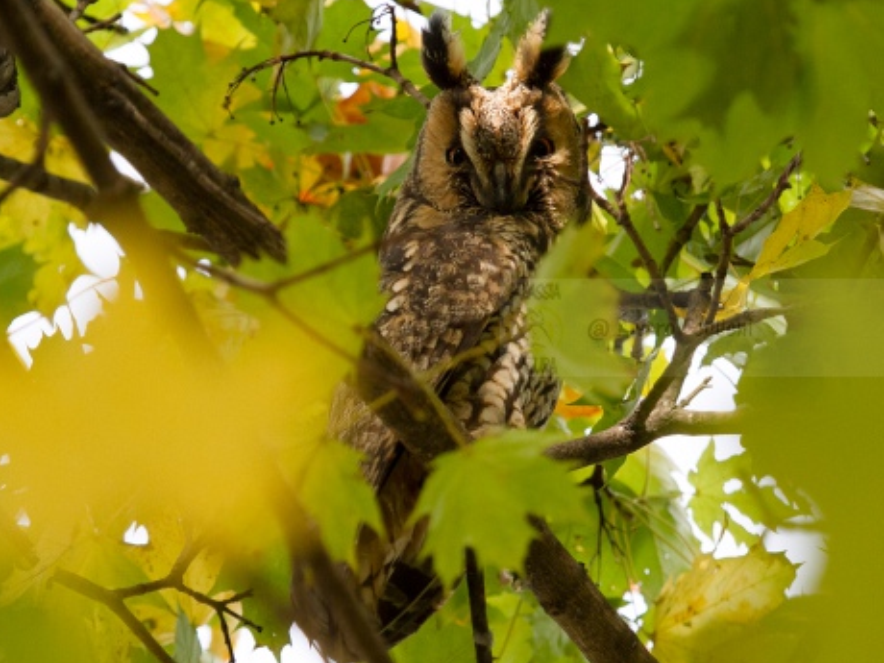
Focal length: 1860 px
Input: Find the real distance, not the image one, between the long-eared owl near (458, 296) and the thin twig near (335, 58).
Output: 15.3 centimetres.
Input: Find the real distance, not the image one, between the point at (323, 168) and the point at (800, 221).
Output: 40.8 centimetres.
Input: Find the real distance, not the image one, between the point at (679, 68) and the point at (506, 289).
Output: 34.5 centimetres.
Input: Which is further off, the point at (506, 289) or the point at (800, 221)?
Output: The point at (506, 289).
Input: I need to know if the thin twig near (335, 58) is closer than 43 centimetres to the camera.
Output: Nope.
